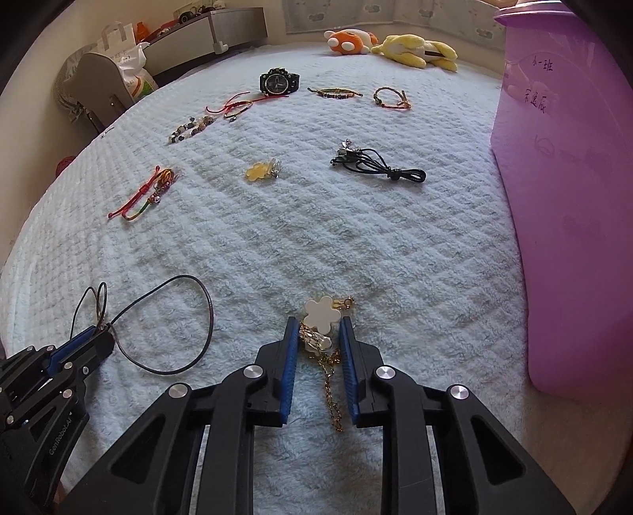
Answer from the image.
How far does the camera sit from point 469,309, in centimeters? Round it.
Roughly 12 centimeters.
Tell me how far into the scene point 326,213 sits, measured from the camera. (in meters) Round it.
Roughly 0.16 meters.
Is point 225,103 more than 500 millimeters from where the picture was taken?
Nope.
